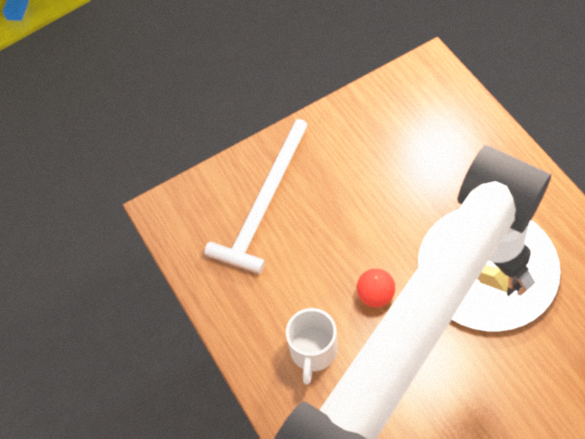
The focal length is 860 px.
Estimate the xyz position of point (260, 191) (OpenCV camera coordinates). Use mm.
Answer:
(-60, -53, 1640)

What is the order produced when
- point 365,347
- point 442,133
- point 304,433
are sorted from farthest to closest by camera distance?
point 442,133 > point 365,347 > point 304,433

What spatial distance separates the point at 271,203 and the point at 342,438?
3.188 ft

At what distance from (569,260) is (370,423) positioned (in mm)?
925

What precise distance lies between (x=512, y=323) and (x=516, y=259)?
1.458 feet

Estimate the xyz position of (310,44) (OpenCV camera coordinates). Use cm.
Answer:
(6.0, -58.5, 288.0)

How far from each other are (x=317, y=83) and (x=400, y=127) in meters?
1.122

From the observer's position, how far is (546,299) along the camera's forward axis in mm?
1490

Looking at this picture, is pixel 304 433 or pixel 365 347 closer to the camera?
pixel 304 433

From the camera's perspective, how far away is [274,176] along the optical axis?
64.92 inches

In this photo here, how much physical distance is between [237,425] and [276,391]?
842 millimetres

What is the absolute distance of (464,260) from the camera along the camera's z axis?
0.842 m

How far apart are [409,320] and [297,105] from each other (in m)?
2.023

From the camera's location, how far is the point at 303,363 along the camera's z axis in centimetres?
145.4

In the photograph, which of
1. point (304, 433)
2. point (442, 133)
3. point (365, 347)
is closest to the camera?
point (304, 433)

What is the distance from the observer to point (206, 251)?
158.5 cm

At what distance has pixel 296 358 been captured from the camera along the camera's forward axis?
4.762 ft

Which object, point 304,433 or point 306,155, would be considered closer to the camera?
point 304,433

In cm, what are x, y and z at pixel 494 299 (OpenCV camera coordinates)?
(35.5, 14.1, 151.2)

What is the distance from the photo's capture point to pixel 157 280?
2.491 m

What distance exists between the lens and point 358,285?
1.499 m

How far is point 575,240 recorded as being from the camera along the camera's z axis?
155.9 centimetres
